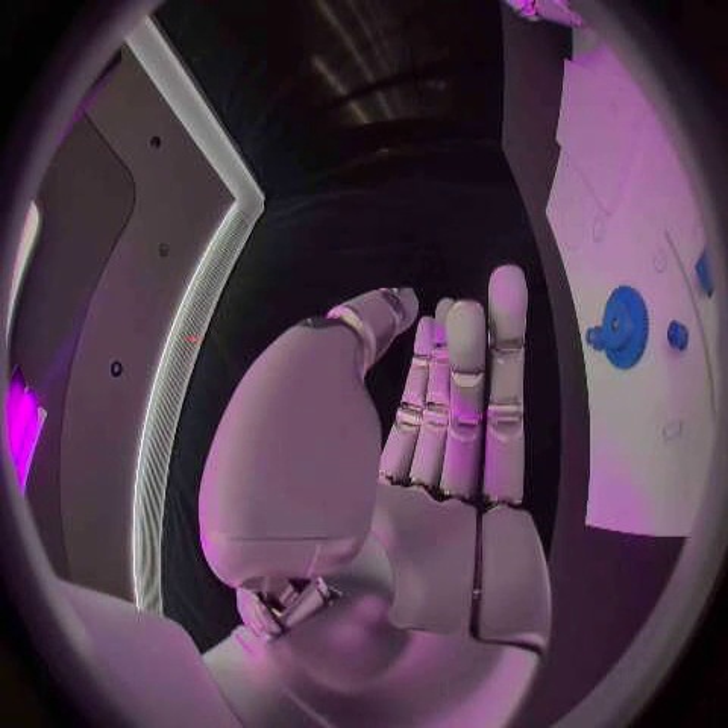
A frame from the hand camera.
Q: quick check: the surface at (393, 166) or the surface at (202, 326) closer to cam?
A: The surface at (393, 166), by the look of it.
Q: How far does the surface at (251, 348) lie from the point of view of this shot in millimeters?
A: It's roughly 1011 mm from the lens.
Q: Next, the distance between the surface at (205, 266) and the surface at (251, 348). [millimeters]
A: That's roughly 909 mm.
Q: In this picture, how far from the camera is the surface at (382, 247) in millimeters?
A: I'd say 818 mm.
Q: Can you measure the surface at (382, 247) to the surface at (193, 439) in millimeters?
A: Roughly 1438 mm.
